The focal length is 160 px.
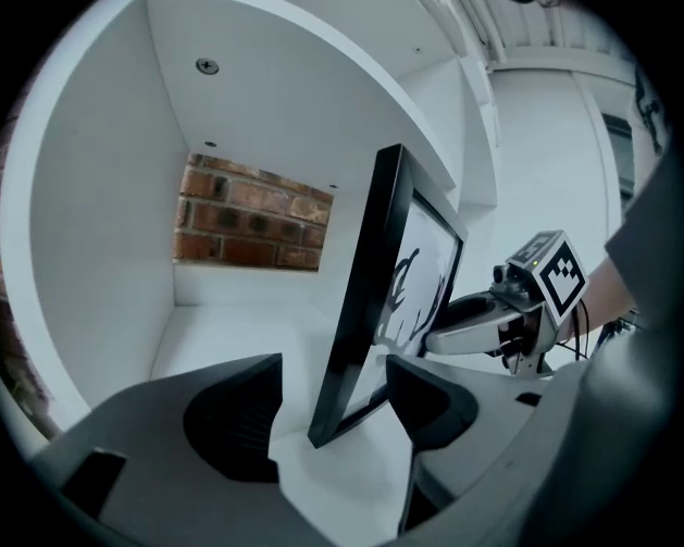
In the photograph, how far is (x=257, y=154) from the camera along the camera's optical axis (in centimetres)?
16.6

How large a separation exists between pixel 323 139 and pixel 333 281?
23.3 centimetres

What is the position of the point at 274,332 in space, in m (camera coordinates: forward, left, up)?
(0.222, 0.098, -0.086)

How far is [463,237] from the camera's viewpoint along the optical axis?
0.15 metres

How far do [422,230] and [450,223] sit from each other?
0.04m

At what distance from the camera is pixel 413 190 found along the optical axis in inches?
3.45

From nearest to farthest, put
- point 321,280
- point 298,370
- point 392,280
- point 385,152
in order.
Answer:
point 385,152, point 392,280, point 298,370, point 321,280

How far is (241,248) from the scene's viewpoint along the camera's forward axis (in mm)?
311

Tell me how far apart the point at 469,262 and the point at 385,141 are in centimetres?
81.2

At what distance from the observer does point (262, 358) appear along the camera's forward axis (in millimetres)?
88

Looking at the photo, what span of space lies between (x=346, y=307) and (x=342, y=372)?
0.142 feet

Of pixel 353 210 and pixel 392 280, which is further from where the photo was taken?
pixel 353 210

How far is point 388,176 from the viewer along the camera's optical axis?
0.08 metres

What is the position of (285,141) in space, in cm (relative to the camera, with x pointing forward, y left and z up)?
(13.1, 5.5, 13.0)

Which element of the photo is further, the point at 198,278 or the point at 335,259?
the point at 335,259

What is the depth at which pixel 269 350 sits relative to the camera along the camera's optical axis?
0.18 m

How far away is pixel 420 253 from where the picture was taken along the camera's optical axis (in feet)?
0.37

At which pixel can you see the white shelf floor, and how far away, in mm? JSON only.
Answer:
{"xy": [226, 333], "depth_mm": 184}
